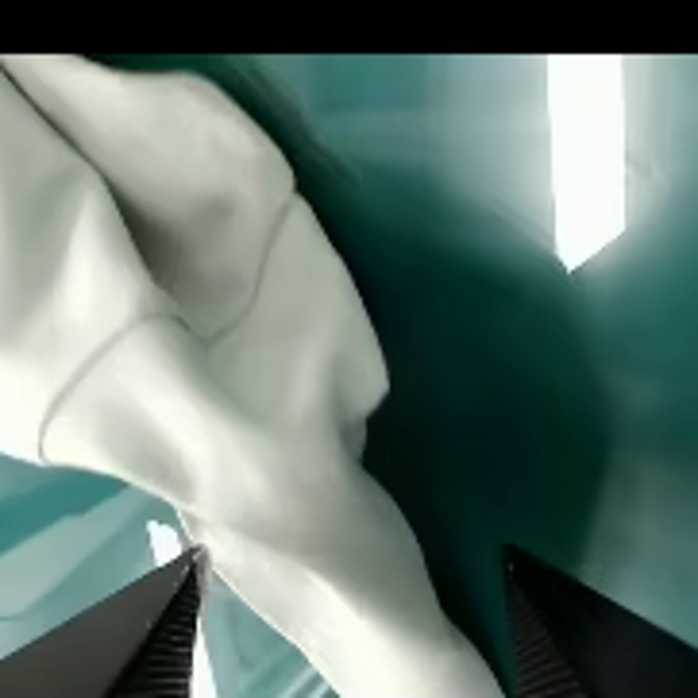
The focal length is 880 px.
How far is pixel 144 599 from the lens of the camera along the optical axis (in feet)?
0.441

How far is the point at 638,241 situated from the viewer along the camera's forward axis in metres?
0.162

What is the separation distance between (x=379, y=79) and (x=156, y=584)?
104 mm

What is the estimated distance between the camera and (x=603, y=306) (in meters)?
0.170

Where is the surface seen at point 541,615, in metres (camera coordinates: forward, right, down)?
(0.138, 0.030, 0.042)

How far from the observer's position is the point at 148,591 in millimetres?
137

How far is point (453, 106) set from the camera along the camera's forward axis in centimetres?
17.1

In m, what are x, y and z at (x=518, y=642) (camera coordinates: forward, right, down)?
(0.153, 0.030, 0.052)

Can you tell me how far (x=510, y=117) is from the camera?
16.6 cm

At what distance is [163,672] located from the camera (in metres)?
0.135

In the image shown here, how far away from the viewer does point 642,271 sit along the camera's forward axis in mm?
163

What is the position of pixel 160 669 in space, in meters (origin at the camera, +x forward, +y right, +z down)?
(0.133, -0.029, 0.050)

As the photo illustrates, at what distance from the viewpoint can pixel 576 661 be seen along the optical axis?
12.3 centimetres
